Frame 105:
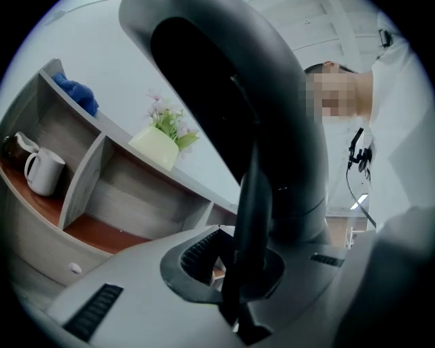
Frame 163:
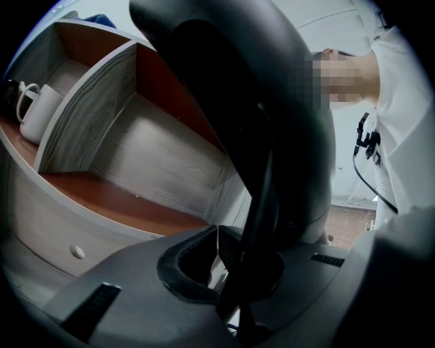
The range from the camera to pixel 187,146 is 263 millimetres.
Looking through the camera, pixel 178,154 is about 252 millimetres away.
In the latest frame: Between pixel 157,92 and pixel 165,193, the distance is 225 millimetres.
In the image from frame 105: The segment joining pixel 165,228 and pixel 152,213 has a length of 73 millimetres.
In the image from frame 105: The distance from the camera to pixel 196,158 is 428 millimetres.
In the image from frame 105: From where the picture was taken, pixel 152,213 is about 301 millimetres away.
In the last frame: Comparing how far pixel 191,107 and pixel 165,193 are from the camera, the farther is pixel 165,193.
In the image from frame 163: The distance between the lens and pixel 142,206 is 175 millimetres.
